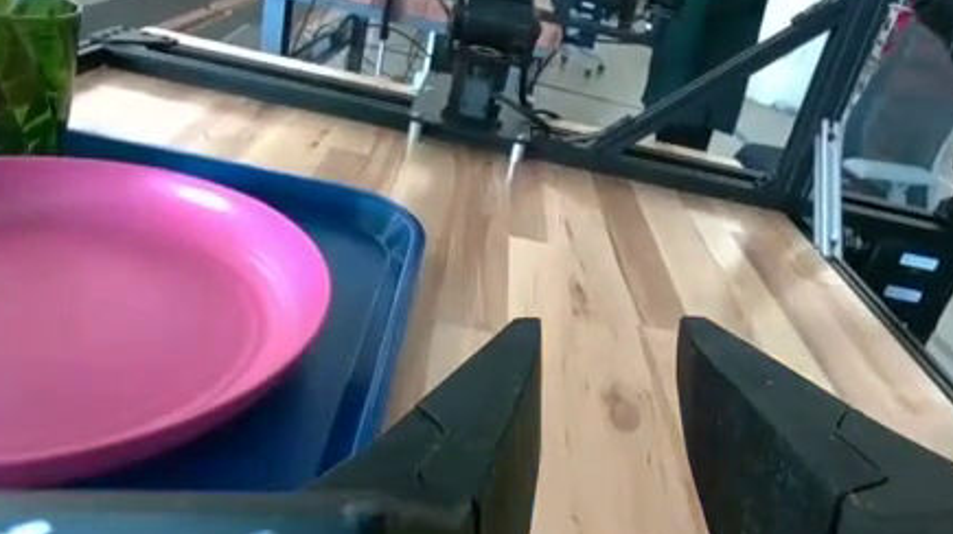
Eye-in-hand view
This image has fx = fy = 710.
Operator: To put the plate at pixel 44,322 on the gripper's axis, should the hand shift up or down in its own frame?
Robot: down
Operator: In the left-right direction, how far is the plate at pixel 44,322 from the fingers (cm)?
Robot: 24.5 cm left
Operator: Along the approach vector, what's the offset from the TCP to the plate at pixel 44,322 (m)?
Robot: 0.192 m
